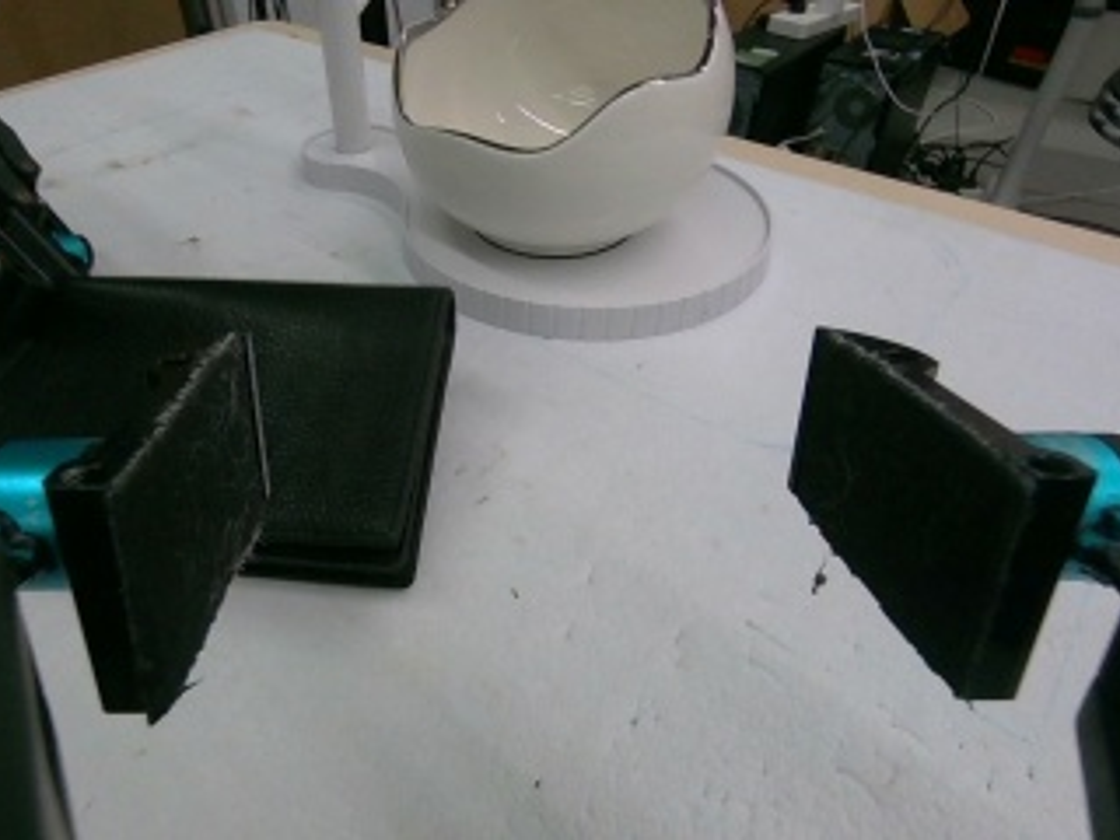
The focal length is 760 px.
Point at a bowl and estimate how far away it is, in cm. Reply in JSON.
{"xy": [565, 96], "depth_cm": 34.5}
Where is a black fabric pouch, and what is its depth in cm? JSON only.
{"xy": [351, 341], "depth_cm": 26.4}
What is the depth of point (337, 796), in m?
0.171
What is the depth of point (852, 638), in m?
0.195
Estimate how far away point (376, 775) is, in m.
0.174
